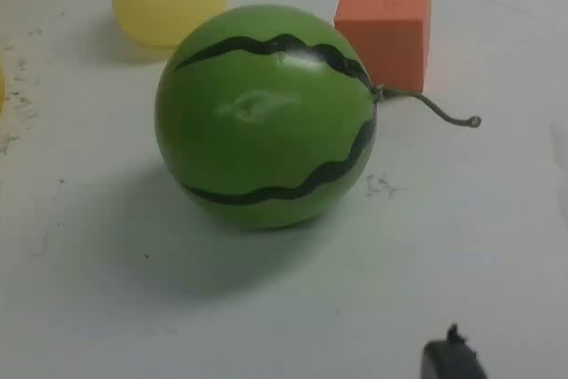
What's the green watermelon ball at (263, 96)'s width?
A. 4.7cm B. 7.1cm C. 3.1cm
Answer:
B.
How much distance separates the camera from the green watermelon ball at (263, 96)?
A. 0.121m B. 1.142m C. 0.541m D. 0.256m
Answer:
D.
